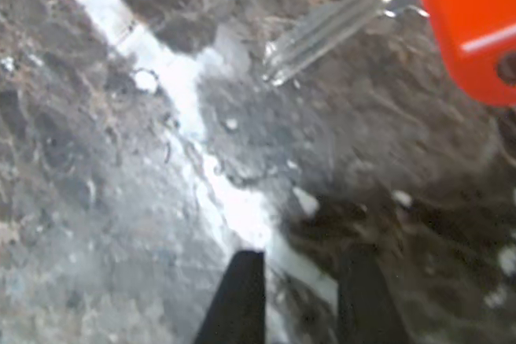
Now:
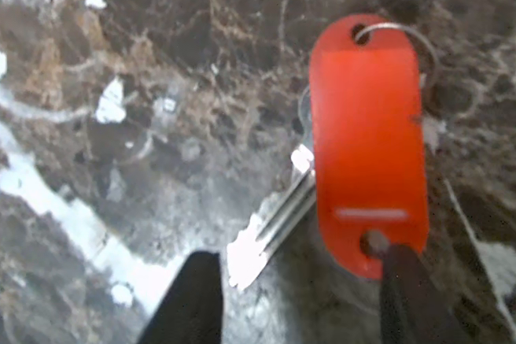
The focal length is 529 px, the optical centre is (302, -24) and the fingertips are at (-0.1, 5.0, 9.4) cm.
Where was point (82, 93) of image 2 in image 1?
out of view
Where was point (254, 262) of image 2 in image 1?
[295, 61]
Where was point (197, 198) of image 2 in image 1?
out of view
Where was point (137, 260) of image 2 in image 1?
[164, 49]
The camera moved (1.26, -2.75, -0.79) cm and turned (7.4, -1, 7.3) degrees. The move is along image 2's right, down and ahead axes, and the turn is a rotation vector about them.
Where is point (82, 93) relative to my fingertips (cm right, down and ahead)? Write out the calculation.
Same point in image 1: out of view, so can't triangulate
Estimated depth ≈ 13.2 cm
Right of the camera ≈ -5.5 cm
Down from the camera ≈ 2.7 cm
Offset = (right, down, depth) - fingertips = (-5.5, 2.7, 13.2) - (-0.1, 5.0, 9.4) = (-5.4, -2.3, 3.8) cm
Is that point where the fingertips would close? no
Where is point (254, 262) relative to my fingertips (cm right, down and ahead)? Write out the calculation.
Same point in image 1: (295, 61)
Lens distortion: small, but non-square pixels can throw off triangulation
Estimated depth ≈ 11.4 cm
Right of the camera ≈ -1.0 cm
Down from the camera ≈ 5.8 cm
Offset = (right, down, depth) - fingertips = (-1.0, 5.8, 11.4) - (-0.1, 5.0, 9.4) = (-0.9, 0.8, 2.0) cm
Is that point where the fingertips would close? maybe
